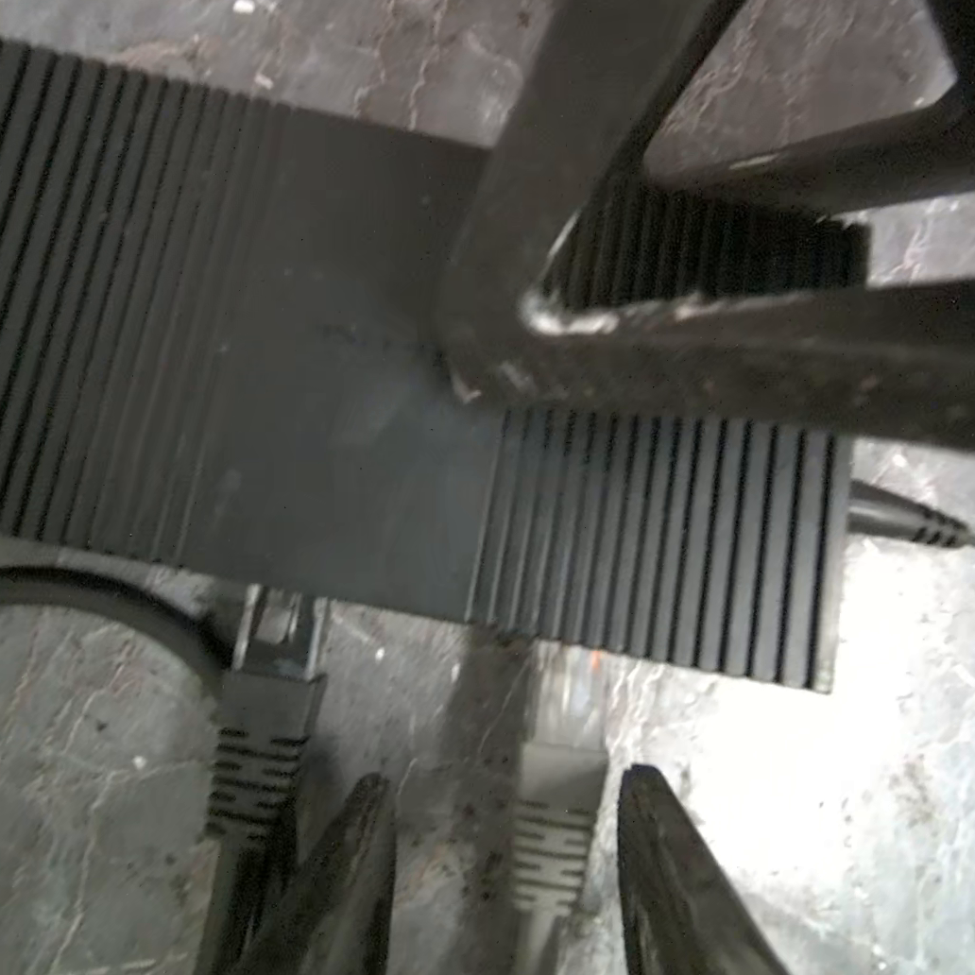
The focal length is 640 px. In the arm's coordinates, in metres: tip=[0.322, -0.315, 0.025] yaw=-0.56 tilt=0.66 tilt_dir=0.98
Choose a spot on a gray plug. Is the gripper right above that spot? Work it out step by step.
Gray plug: at (555, 780)
Where the gripper would land: (497, 795)
Offset right in the image ≈ 0.008 m
Offset up in the image ≈ 0.005 m
Image right, in the arm's axes = (cos(yaw), sin(yaw)) = (cos(-0.56), sin(-0.56)) = (0.847, -0.531)
Image up, in the arm's axes = (-sin(yaw), cos(yaw)) = (0.531, 0.847)
Move = offset right × image right + offset up × image up = 0.008 × (0.847, -0.531) + 0.005 × (0.531, 0.847) = (0.009, 0.000) m
Goal = tip + move = (0.322, -0.315) + (0.009, 0.000) = (0.331, -0.315) m
Distance to move = √(0.009² + 0.000²) = 0.009 m
Lined up (within 0.02 m)? 0.009 < 0.02, so yes
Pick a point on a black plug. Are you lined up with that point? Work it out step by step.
Black plug: at (269, 693)
Where the gripper would land: (497, 795)
Offset right in the image ≈ -0.034 m
Offset up in the image ≈ 0.018 m
Image right, in the arm's axes = (cos(yaw), sin(yaw)) = (cos(-0.56), sin(-0.56)) = (0.847, -0.531)
Image up, in the arm's axes = (-sin(yaw), cos(yaw)) = (0.531, 0.847)
Move = offset right × image right + offset up × image up = -0.034 × (0.847, -0.531) + 0.018 × (0.531, 0.847) = (-0.019, 0.033) m
Goal = tip + move = (0.322, -0.315) + (-0.019, 0.033) = (0.303, -0.282) m
Distance to move = √((-0.019)² + 0.033²) = 0.038 m
Lined up (within 0.02 m)? 0.038 ≥ 0.02, so no
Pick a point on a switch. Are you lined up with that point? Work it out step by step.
Switch: at (230, 330)
Where the gripper would land: (497, 795)
Offset right in the image ≈ -0.039 m
Offset up in the image ≈ 0.065 m
Image right, in the arm's axes = (cos(yaw), sin(yaw)) = (cos(-0.56), sin(-0.56)) = (0.847, -0.531)
Image up, in the arm's axes = (-sin(yaw), cos(yaw)) = (0.531, 0.847)
Move = offset right × image right + offset up × image up = -0.039 × (0.847, -0.531) + 0.065 × (0.531, 0.847) = (0.001, 0.076) m
Goal = tip + move = (0.322, -0.315) + (0.001, 0.076) = (0.323, -0.239) m
Distance to move = √(0.001² + 0.076²) = 0.076 m
Lined up (within 0.02 m)? 0.076 ≥ 0.02, so no
